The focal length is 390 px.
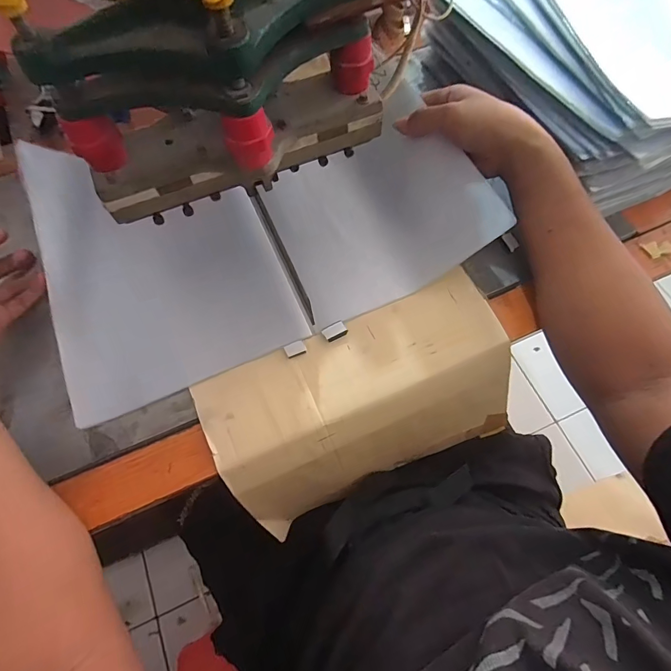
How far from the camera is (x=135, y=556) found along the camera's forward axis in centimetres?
102.5

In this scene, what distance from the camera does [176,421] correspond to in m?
0.36

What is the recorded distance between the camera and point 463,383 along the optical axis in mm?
397

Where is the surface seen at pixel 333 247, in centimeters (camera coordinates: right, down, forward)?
(-0.2, -9.8, 43.5)

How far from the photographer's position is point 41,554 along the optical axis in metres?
0.28

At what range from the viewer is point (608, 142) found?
0.37 meters

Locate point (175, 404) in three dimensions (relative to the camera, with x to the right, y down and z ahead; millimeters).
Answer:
(-150, 65, 366)

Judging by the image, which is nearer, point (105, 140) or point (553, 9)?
point (105, 140)

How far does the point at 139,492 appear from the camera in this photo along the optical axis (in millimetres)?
343

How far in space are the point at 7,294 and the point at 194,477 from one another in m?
0.26

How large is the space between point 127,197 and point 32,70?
0.10 m

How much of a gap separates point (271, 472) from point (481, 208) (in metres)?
0.33

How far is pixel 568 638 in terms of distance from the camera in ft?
0.73

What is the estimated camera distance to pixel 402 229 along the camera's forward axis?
0.43 meters

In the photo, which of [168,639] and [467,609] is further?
[168,639]

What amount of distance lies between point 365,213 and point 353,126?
0.10 metres

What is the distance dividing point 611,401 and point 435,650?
0.820 feet

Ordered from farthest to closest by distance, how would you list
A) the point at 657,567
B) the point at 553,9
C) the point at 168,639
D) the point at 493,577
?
the point at 168,639
the point at 553,9
the point at 493,577
the point at 657,567

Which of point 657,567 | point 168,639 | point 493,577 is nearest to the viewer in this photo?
point 657,567

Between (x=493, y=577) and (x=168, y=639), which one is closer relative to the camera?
(x=493, y=577)

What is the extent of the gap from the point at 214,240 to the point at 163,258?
0.202ft

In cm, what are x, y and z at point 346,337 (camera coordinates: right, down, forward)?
(1.1, 0.2, 38.9)

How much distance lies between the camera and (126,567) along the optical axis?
39.51 inches
